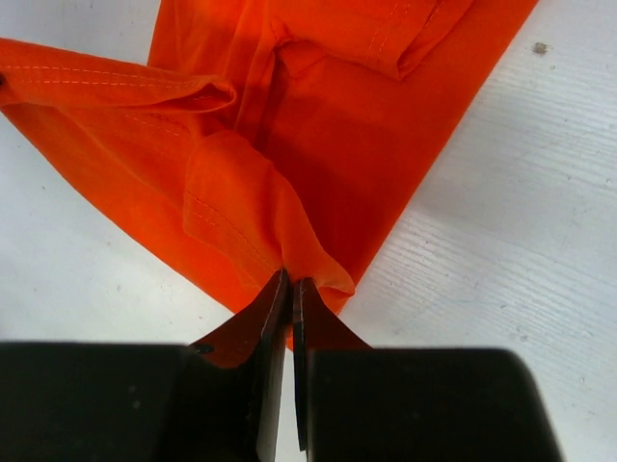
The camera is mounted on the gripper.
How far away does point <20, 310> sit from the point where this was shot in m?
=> 0.455
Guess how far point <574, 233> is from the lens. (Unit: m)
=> 0.197
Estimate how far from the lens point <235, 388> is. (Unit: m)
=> 0.048
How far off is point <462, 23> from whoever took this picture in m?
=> 0.186
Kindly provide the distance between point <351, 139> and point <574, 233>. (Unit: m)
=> 0.131
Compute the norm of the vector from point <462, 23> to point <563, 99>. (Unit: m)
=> 0.062
